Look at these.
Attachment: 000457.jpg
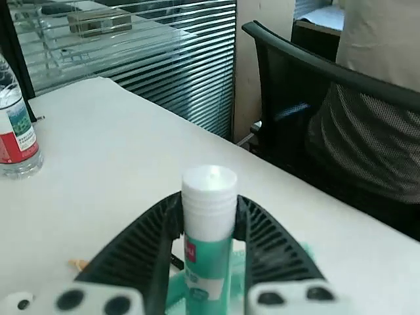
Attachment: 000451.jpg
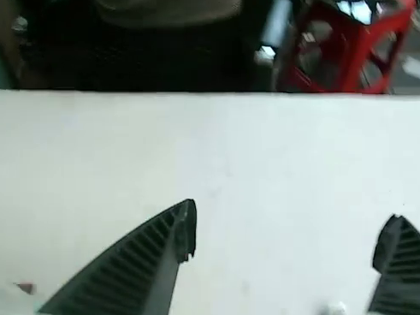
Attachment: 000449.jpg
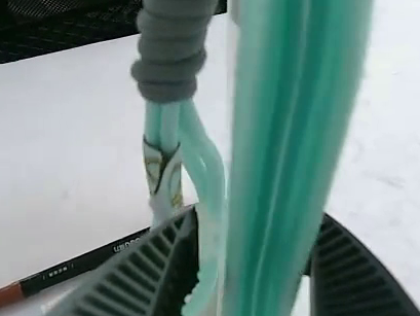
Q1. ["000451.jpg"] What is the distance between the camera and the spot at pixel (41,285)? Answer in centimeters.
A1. 33.7 centimetres

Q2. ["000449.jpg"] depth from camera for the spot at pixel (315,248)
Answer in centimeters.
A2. 11.3 centimetres

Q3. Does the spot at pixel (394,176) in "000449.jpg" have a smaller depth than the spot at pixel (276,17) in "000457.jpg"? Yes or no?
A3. yes

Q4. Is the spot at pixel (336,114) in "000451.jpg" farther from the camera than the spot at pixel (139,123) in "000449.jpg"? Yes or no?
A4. yes

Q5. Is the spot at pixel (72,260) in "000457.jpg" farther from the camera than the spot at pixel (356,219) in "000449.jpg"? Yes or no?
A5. yes

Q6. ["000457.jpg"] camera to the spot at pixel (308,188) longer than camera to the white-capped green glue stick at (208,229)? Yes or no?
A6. yes

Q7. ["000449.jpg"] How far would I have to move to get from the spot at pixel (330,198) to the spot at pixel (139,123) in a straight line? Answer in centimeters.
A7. 16.0 centimetres

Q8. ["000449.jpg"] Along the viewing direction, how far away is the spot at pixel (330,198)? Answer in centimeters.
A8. 29.4 centimetres

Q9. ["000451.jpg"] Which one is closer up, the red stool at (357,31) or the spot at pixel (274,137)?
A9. the spot at pixel (274,137)

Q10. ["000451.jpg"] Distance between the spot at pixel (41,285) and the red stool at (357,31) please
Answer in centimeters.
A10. 118.8 centimetres

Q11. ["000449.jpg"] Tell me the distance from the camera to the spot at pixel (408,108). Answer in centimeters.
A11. 35.1 centimetres

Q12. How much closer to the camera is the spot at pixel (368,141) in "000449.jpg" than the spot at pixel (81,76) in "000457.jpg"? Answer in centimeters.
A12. 40.8 centimetres

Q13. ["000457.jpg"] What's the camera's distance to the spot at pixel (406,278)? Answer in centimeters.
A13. 39.9 centimetres

